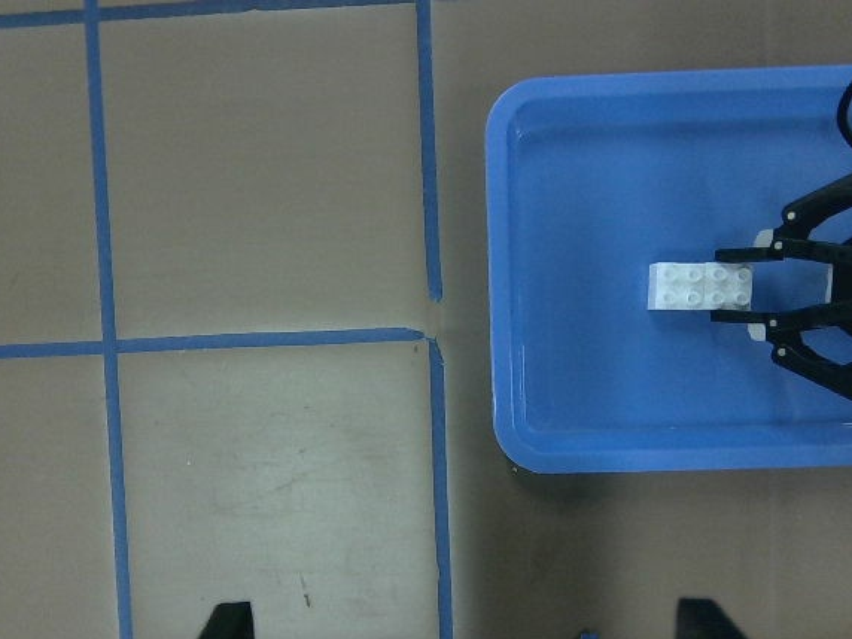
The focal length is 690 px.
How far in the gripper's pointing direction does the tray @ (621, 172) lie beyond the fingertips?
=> I'd say 34.6 centimetres.
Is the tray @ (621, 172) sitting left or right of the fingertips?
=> Right, that's it.
